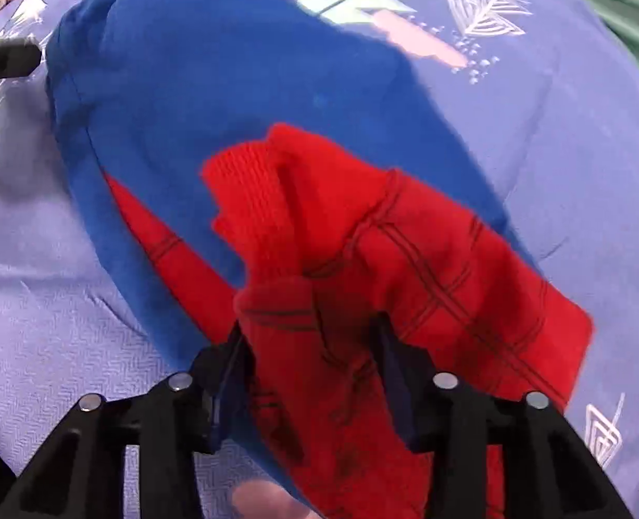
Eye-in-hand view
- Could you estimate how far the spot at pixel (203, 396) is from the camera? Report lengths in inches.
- That's 2.8 inches.
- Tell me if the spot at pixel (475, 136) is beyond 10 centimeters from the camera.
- yes
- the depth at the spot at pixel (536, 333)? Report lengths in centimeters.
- Estimated at 12.4 centimeters.
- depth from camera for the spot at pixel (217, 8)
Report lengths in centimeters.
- Approximately 16.6 centimeters.
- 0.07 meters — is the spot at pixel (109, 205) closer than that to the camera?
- no
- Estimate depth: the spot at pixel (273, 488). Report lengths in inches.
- About 4.6 inches.
